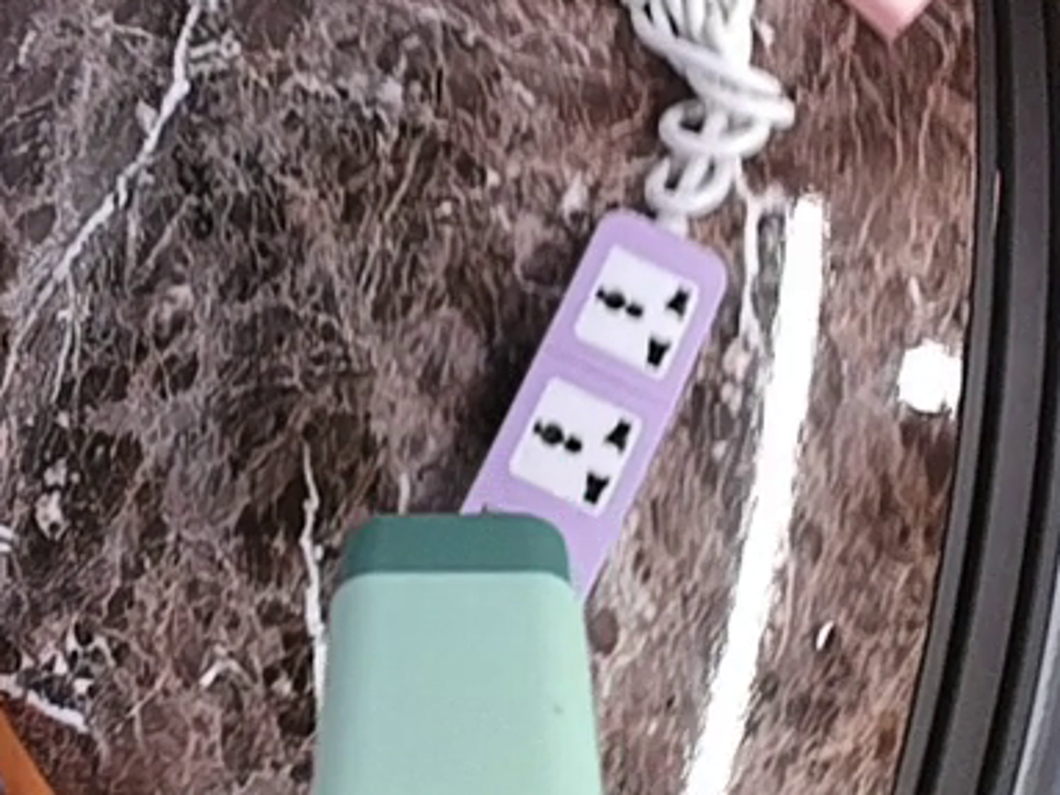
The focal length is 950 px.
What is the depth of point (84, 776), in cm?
30.4
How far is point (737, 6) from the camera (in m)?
0.323
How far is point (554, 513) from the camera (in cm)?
29.6
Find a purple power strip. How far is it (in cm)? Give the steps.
Pixel: (610, 375)
Edges: (530, 366), (665, 430)
Size in the image = √((665 - 530)² + (430 - 366)²) = 149 px
True size ≈ 4.9 cm
Depth = focal length · true size / size in the image = 950 · 4.9 / 149 = 31.2 cm
